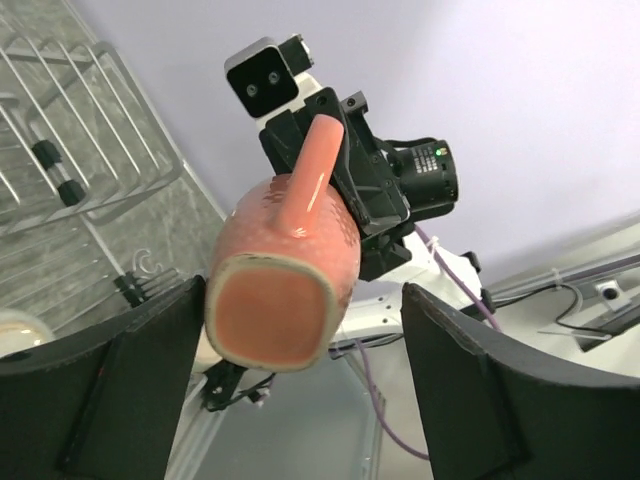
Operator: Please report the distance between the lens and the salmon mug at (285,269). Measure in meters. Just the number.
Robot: 0.122
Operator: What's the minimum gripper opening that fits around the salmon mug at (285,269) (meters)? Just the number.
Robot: 0.054
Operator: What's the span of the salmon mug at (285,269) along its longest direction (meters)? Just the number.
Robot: 0.097
